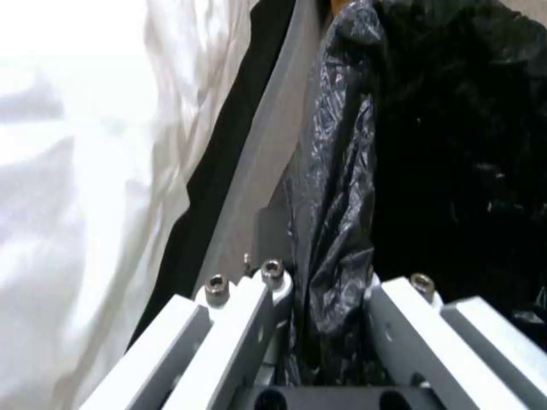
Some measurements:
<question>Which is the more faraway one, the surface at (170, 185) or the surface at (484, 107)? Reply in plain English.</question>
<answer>The farther one is the surface at (170, 185).</answer>
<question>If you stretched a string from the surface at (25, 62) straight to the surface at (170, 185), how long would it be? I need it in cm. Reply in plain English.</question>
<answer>Around 14.4 centimeters, point to point.</answer>
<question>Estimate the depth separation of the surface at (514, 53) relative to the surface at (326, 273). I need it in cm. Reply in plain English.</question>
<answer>The surface at (514, 53) sits 4.2 centimeters further back.</answer>
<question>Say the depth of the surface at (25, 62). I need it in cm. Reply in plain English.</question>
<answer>21.6 centimeters or so.</answer>
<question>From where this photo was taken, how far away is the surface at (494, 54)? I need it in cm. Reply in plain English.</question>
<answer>I'd say 14.3 centimeters.</answer>
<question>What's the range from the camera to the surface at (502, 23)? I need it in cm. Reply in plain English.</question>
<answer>Estimated at 13.6 centimeters.</answer>
